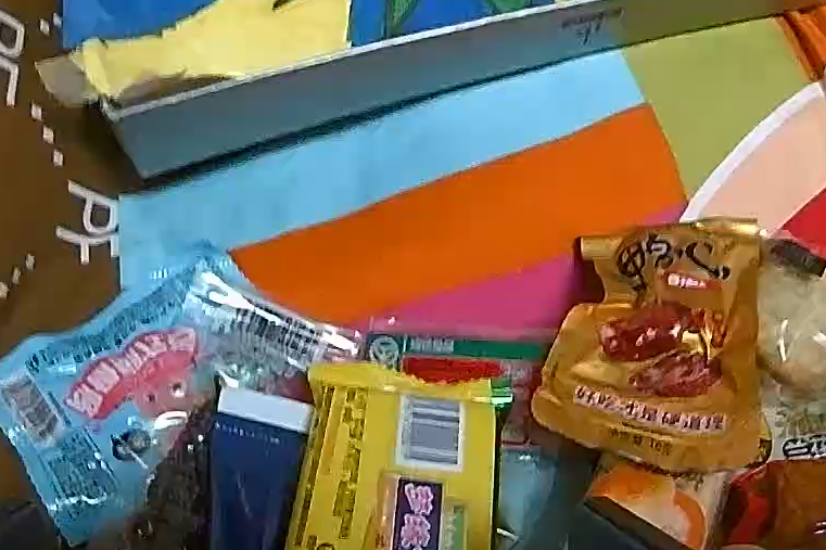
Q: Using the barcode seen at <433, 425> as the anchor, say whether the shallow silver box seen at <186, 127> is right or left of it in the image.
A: left
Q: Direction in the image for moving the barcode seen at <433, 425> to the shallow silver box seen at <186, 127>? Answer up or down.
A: up
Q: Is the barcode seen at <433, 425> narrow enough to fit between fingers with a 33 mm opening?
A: yes
